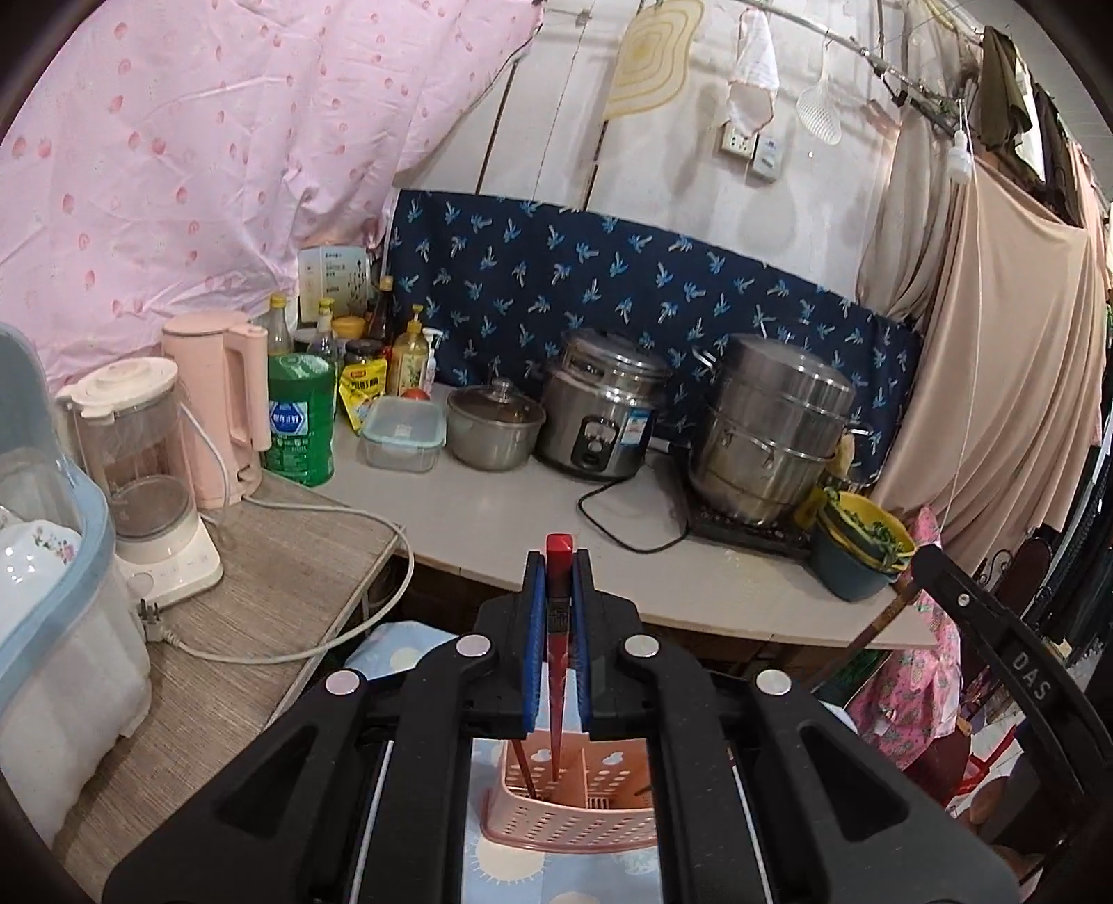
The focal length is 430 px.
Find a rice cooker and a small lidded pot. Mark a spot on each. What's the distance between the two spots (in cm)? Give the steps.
Rice cooker: at (602, 414), depth ≈ 76.8 cm
Small lidded pot: at (496, 428), depth ≈ 74.3 cm
Gap across the image ≈ 19.0 cm
Depth gap = 76.8 - 74.3 = 2.5 cm
Distance = sqrt(gap across the image^2 + depth gap^2) = sqrt(19.0^2 + 2.5^2) = 19.2 cm
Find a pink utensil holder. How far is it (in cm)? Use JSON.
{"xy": [578, 811], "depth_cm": 20.3}
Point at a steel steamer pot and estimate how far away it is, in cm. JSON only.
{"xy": [773, 432], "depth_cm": 65.6}
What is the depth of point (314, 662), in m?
0.32
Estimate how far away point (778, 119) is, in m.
0.78
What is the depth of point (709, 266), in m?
0.88
